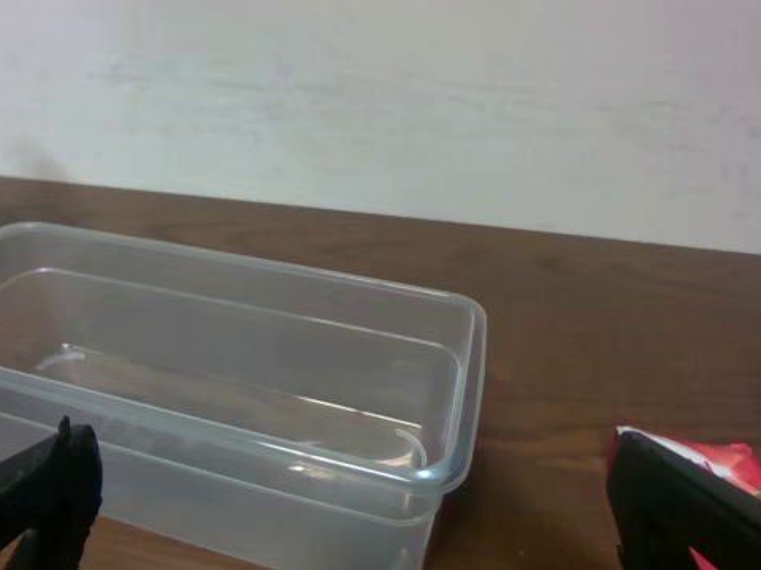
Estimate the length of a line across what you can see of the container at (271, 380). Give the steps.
Actual size ≈ 15.7 cm
Edges: (136, 524), (183, 248)
Size in pixels = sqrt((183 - 136)^2 + (524 - 248)^2) = 280 px
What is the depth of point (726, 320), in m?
0.454
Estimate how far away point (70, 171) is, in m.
0.672
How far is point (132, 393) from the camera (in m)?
0.349
